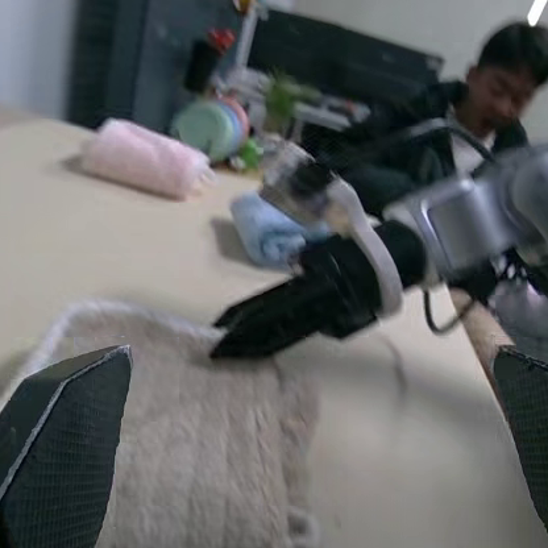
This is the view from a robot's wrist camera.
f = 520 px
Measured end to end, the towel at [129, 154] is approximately 6in.
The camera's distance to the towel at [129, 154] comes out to 23in.
